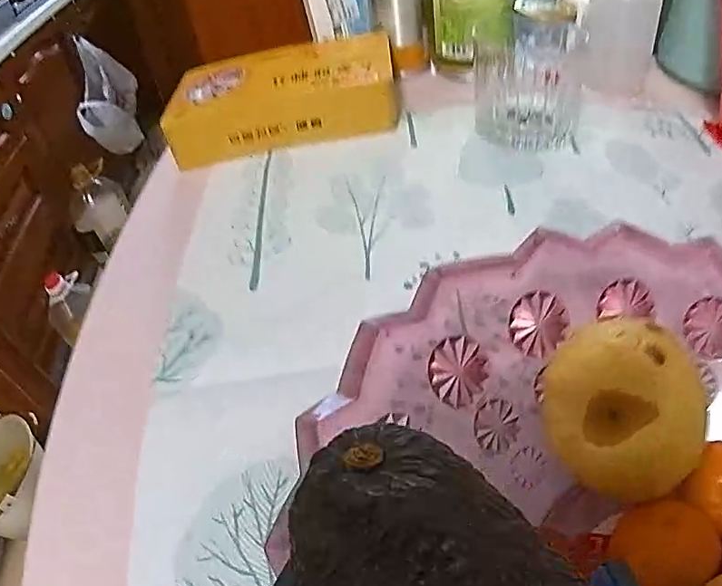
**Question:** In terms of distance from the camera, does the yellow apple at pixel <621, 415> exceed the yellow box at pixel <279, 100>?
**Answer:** no

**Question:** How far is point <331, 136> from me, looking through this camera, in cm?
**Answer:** 43 cm

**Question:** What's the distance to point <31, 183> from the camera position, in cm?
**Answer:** 123 cm

